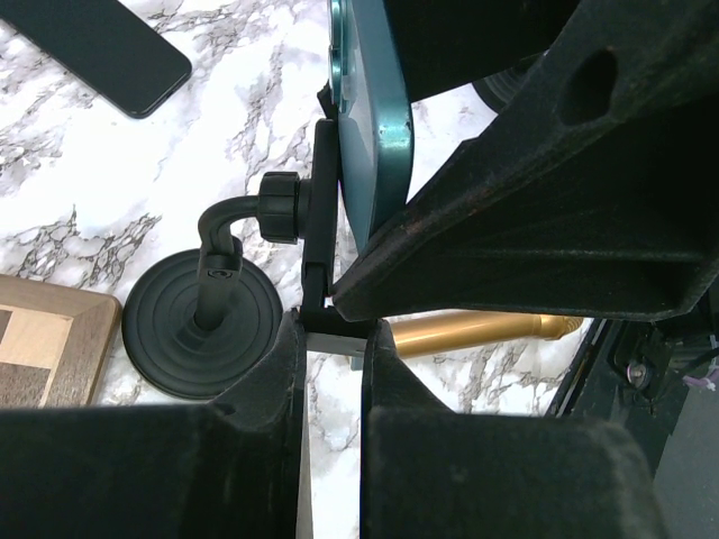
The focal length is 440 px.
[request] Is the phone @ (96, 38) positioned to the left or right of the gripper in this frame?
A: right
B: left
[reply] B
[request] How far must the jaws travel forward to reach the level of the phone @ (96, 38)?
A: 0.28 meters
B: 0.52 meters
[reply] A
